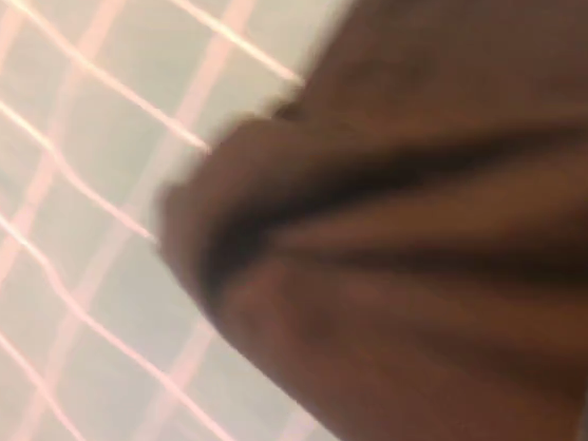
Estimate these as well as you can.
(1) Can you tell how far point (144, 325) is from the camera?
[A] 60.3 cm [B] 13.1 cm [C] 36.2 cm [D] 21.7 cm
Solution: C
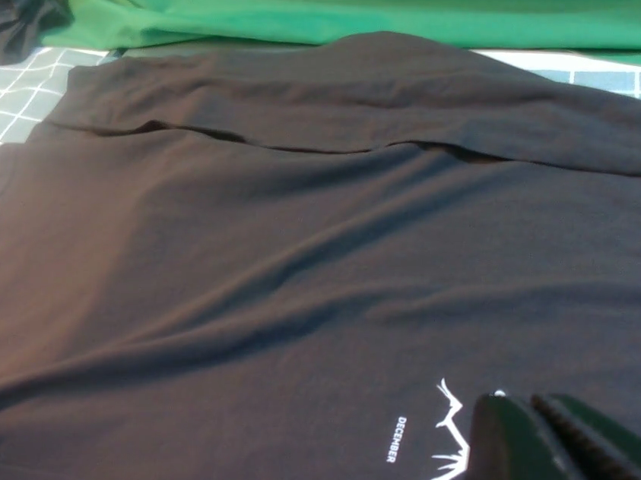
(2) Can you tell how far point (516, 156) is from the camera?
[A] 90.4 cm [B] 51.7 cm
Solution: B
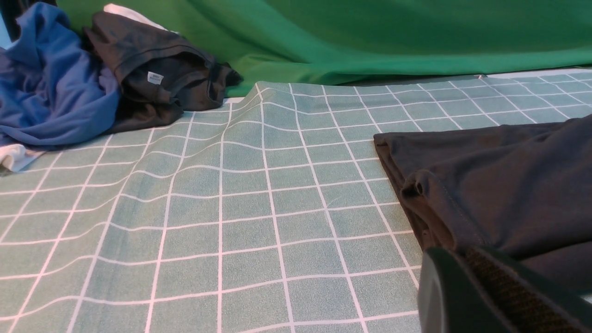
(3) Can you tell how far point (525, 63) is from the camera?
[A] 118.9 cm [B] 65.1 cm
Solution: B
